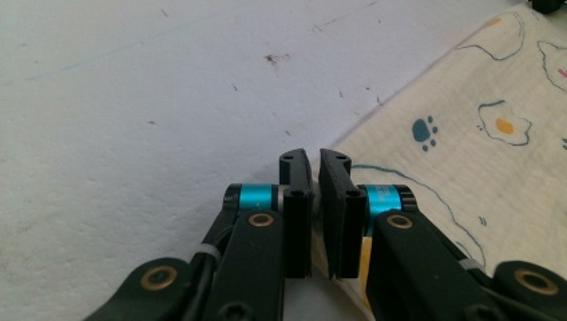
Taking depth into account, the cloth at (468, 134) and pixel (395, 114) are 45 millimeters apart.
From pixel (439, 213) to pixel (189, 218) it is 91 millimeters.
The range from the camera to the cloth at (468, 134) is 149 millimeters.
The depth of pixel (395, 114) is 138 millimeters.
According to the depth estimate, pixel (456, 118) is 154 millimeters from the camera.
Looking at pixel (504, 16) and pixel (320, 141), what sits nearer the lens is pixel (320, 141).
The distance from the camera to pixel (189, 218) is 100 millimeters.
